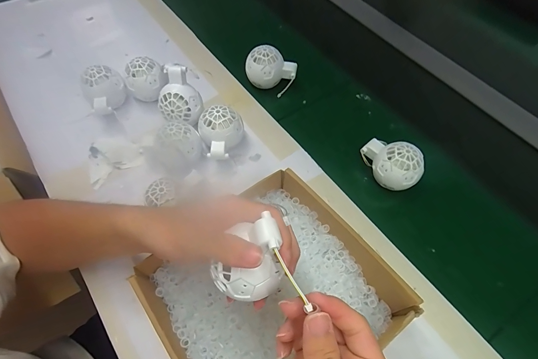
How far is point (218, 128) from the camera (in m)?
0.380
